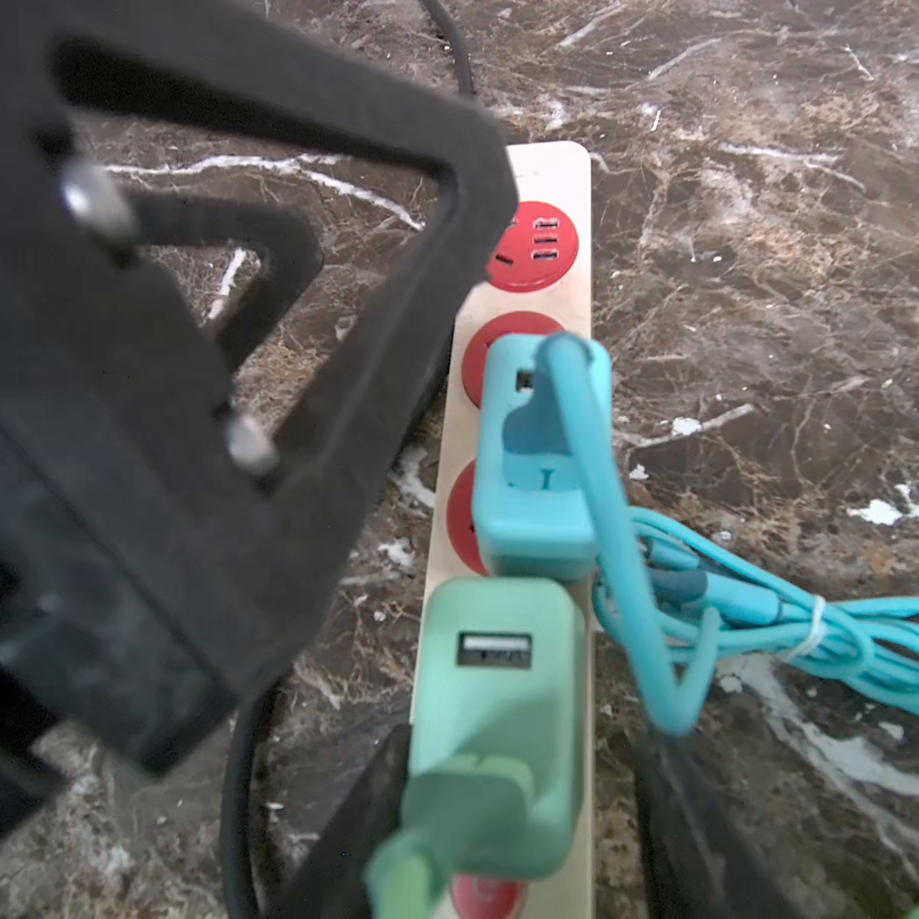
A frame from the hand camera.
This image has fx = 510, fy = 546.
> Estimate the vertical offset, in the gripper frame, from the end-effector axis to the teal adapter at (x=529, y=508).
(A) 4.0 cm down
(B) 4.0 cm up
B
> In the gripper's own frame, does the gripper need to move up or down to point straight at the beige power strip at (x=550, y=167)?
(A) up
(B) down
A
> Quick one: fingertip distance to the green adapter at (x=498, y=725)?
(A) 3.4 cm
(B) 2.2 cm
B
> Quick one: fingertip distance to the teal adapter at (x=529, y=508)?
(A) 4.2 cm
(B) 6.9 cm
A
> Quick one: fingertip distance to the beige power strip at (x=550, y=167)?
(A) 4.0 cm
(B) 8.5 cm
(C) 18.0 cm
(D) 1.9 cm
C
